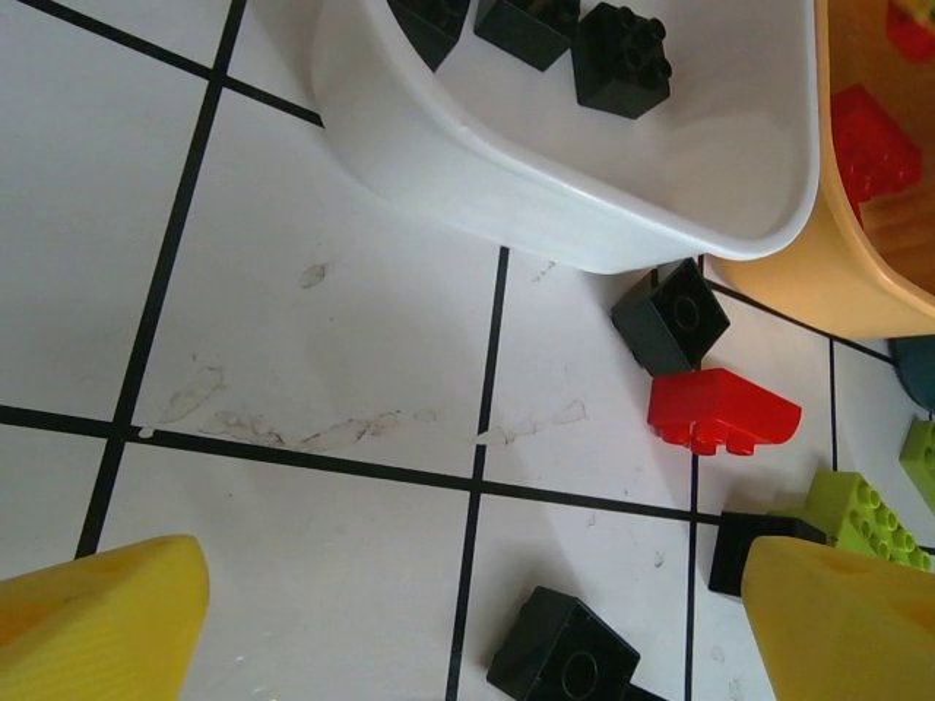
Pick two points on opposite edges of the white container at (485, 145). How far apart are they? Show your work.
Actual size ≈ 15.7 cm
Opposite edges: (326, 136), (817, 136)
Apparent size = 817 - 326 = 491 px
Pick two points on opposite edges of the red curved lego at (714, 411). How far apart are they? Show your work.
Actual size ≈ 5.7 cm
Opposite edges: (649, 411), (801, 411)
Apparent size = 801 - 649 = 152 px
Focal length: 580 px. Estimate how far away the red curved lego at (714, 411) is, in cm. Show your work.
Depth = focal length · actual size / apparent size = 580 · 5.7 / 152 = 21.8 cm
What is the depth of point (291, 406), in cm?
15.7
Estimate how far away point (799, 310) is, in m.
0.255
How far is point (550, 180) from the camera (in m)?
0.129
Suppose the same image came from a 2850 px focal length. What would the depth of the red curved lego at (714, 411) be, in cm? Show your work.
Depth = focal length · actual size / apparent size = 2850 · 5.7 / 152 = 106.9 cm
